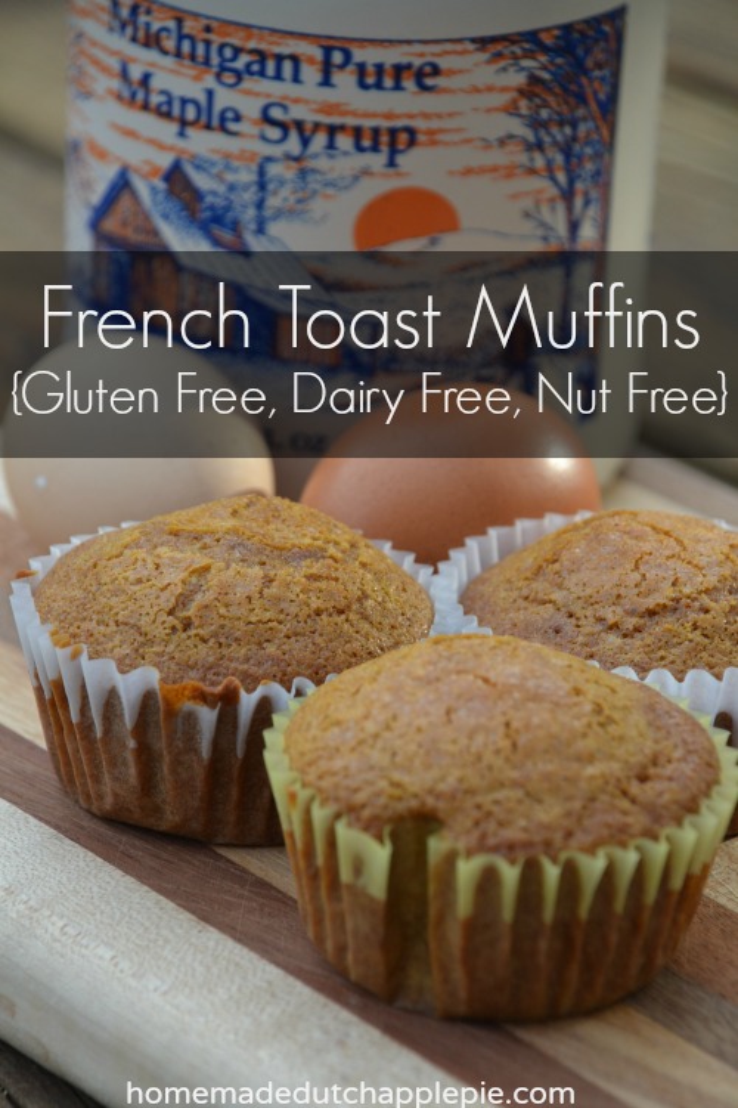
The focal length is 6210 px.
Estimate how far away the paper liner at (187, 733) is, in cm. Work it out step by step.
Opposite edges: (33, 560), (277, 842)
Actual span ≈ 6.0 cm
Apparent span = √((277 - 33)² + (842 - 560)²) = 373 px
Distance from the camera = focal length × actual span / apparent span = 6210 × 6.0 / 373 = 99.9 cm
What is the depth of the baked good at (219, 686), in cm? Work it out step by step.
Opposite edges: (10, 609), (433, 609)
Actual span ≈ 6.8 cm
Apparent span = 433 - 10 = 423 px
Distance from the camera = focal length × actual span / apparent span = 6210 × 6.8 / 423 = 99.8 cm
